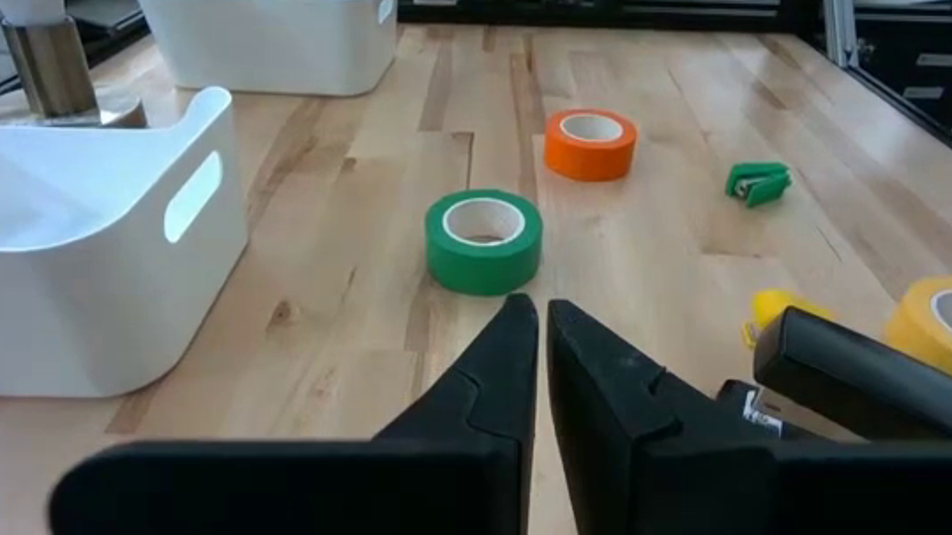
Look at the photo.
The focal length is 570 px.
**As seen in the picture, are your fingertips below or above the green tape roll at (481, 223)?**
The fingertips appear below the green tape roll at (481, 223) in the picture.

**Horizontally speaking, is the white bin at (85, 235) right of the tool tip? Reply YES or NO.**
NO

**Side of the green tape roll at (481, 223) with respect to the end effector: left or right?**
Looks like left.

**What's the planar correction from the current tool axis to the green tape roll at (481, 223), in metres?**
It's 0.015 metres left and 0.053 metres down.

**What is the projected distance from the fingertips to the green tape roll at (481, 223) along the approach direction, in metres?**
About 0.201 metres, forward only.

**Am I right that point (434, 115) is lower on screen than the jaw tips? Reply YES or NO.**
NO.

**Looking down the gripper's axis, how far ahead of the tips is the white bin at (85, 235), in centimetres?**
Roughly 7.4 centimetres.

